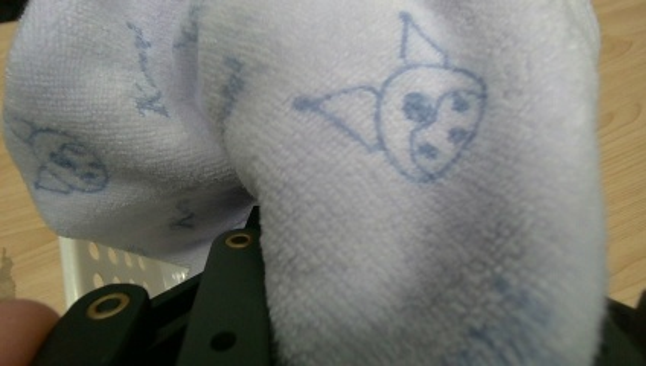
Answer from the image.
In camera coordinates, the spot at (54, 304) has a depth of two hundred three millimetres.
Comparing the spot at (5, 166) and the spot at (44, 67), the smaller distance from the camera belongs to the spot at (44, 67).
The range from the camera to the spot at (145, 51) is seventy-three millimetres.
The depth at the spot at (626, 263) is two hundred forty-five millimetres.
